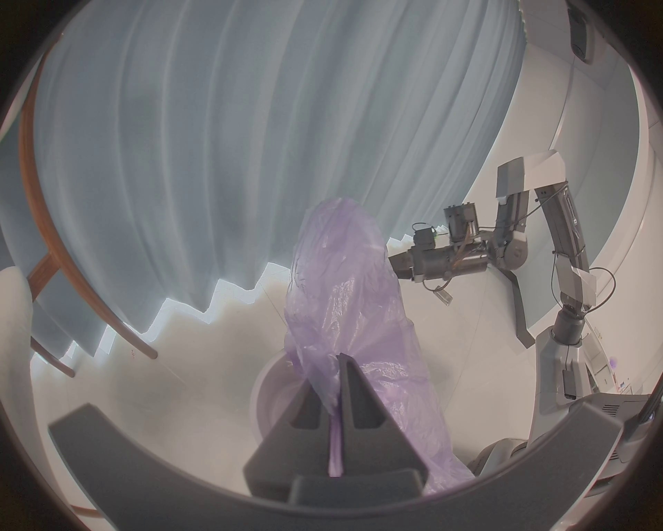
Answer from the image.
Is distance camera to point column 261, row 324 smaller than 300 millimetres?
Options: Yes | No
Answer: No
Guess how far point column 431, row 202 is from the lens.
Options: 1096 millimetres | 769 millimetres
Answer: 1096 millimetres
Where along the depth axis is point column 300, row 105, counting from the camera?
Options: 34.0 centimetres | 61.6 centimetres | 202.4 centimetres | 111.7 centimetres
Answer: 34.0 centimetres
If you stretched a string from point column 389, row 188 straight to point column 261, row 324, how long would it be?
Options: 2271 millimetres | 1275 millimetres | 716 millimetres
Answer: 716 millimetres
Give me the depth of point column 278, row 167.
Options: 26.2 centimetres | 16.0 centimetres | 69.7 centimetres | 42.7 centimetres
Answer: 42.7 centimetres
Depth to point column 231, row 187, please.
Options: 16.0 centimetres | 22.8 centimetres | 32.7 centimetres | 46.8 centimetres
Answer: 32.7 centimetres
